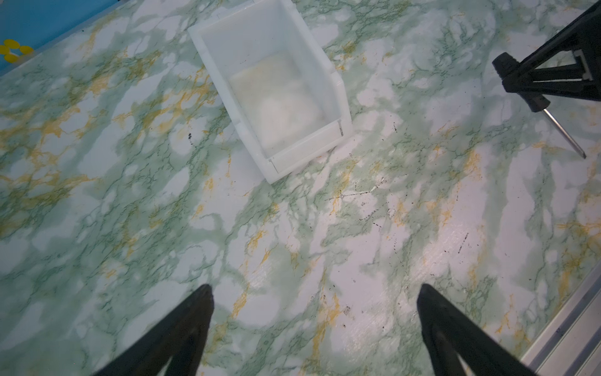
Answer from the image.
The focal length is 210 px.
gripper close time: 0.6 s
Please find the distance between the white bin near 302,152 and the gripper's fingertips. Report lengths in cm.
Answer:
17.6 cm
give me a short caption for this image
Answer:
A robot gripper holds a screwdriver at the side of a marble-patterned surface with a white container on it.
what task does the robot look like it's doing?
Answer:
It looks like a robot is handling a screwdriver, possibly to put it in the container.
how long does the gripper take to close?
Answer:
The gripper takes 0.6 s to close.
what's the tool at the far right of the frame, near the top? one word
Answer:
Screwdriver
